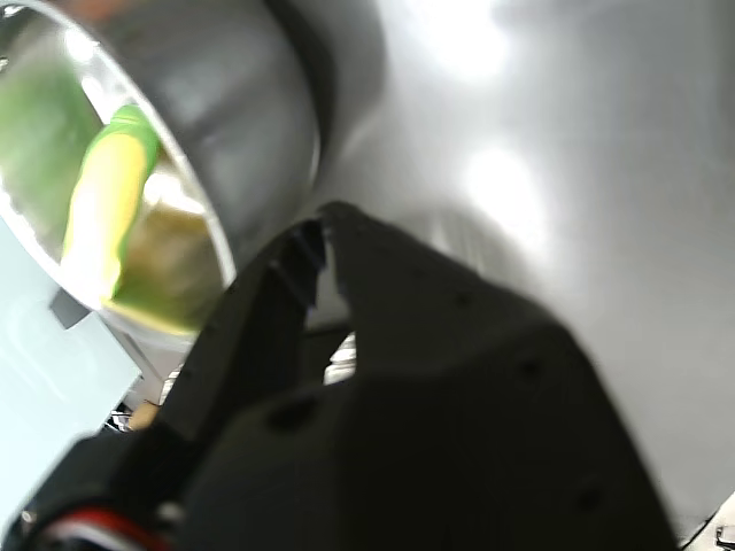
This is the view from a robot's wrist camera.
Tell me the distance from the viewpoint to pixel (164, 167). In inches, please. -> 11.6 inches
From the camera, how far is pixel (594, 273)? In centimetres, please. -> 22.6 centimetres
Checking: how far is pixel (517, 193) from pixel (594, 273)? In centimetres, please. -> 5.9 centimetres
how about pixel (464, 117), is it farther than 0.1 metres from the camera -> yes
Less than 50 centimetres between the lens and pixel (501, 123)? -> yes
